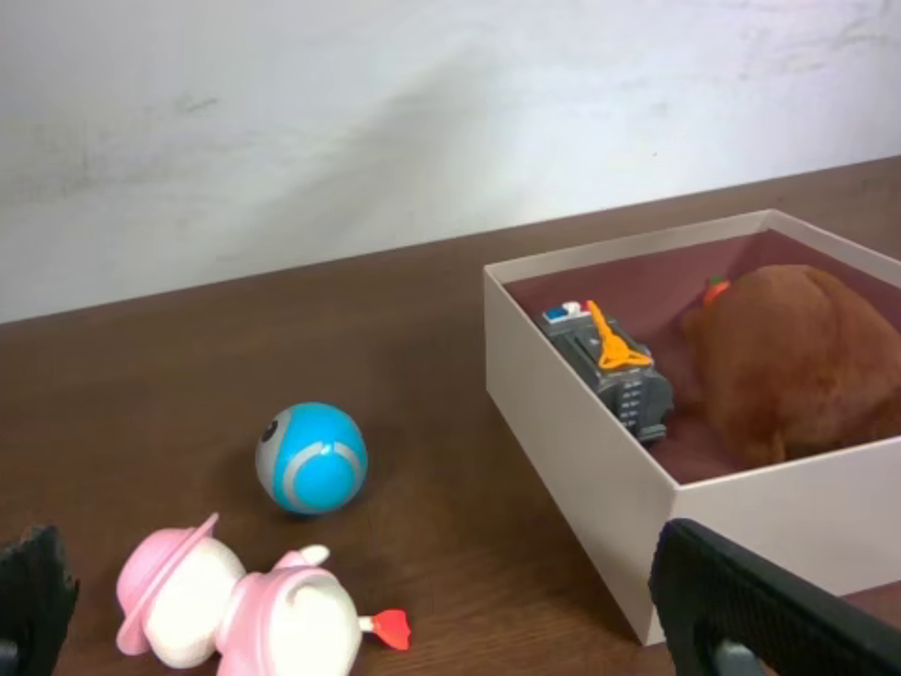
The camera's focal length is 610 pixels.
If the blue ball were picked up and set down at the brown plush, which way would it have moved across the image: left or right?
A: right B: left
A

From this view, does the blue ball appear wider than 1 inch?
A: Yes B: No
A

